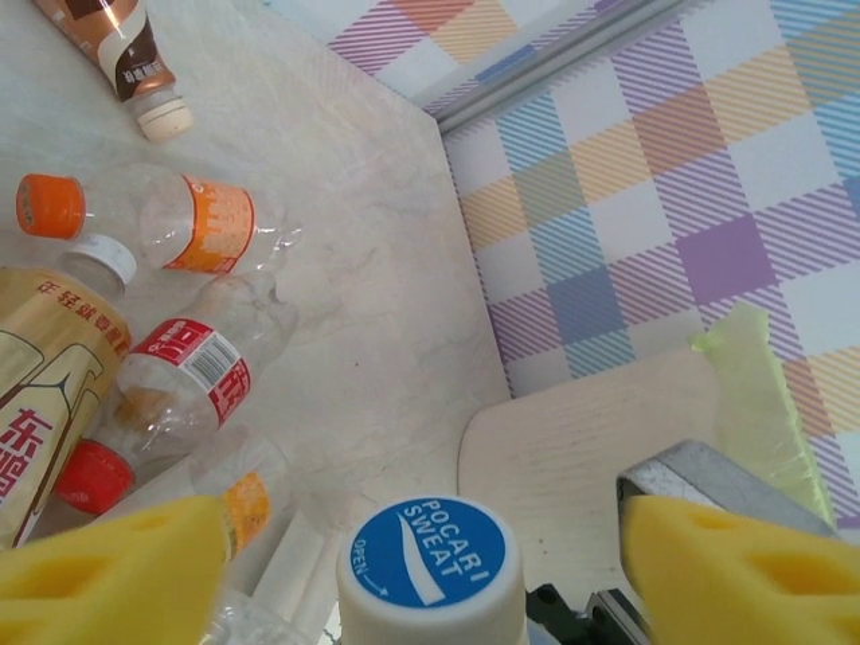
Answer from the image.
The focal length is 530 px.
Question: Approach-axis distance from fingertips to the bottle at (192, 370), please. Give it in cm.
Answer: Around 15.6 cm forward.

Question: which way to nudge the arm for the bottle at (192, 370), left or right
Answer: Left, as far as I can tell.

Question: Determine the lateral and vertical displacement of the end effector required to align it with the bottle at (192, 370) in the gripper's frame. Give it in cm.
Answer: It's 11.4 cm left and 6.2 cm down in the gripper's frame.

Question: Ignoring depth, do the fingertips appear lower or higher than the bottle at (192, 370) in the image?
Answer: In the image, the fingertips appear lower than the bottle at (192, 370).

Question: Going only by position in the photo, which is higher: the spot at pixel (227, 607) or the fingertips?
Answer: The fingertips are higher in the photo.

